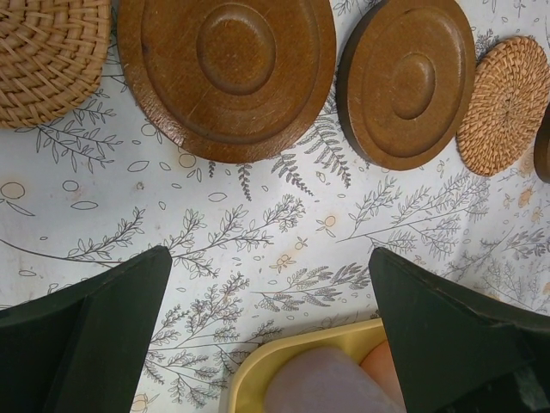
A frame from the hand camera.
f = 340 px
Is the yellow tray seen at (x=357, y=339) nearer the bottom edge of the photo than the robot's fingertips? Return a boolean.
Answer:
true
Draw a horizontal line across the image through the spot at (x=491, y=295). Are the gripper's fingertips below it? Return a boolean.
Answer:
false
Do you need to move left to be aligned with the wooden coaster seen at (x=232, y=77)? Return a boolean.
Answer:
true
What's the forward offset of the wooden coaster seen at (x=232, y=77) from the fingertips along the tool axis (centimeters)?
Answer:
approx. 7.7 centimeters
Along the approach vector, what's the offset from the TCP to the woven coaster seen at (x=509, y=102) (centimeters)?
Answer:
approx. 15.4 centimeters
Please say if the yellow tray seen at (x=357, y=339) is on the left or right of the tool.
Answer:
right
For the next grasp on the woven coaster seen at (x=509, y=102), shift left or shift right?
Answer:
right
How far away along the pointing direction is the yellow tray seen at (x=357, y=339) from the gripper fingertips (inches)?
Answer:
approx. 0.6 inches
